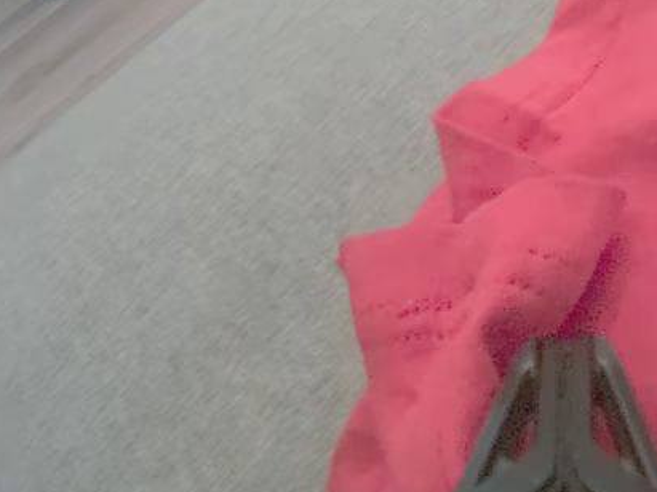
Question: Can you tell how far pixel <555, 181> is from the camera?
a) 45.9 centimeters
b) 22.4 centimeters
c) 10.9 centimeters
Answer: c) 10.9 centimeters

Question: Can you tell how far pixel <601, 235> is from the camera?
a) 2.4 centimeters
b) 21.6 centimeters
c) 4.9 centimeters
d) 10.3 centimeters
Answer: d) 10.3 centimeters

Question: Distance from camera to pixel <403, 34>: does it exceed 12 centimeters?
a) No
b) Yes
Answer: b) Yes

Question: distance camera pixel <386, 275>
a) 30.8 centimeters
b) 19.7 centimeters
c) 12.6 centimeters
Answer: c) 12.6 centimeters

